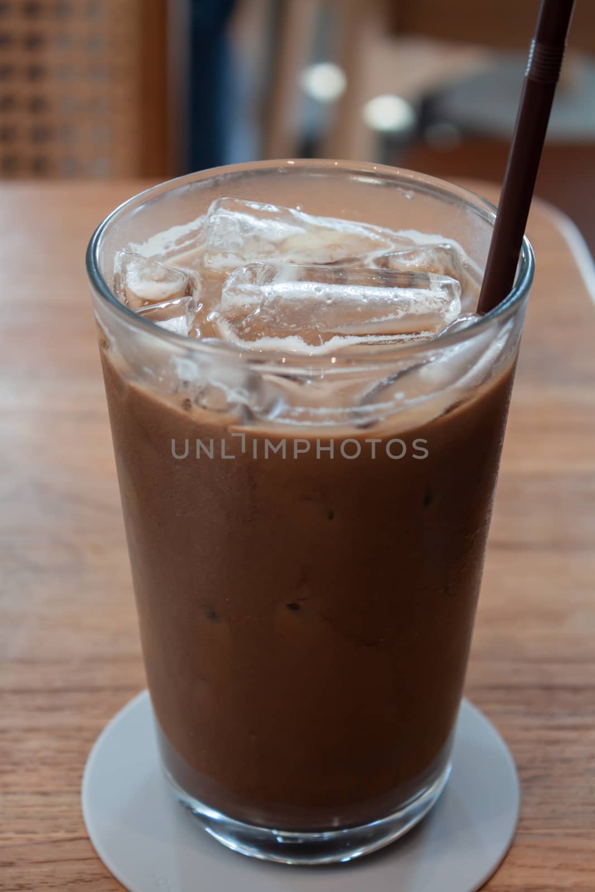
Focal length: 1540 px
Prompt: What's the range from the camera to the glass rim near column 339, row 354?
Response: approximately 296 millimetres

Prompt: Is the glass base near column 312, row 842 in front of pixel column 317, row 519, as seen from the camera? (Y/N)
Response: N

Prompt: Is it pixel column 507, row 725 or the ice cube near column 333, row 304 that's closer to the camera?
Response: the ice cube near column 333, row 304

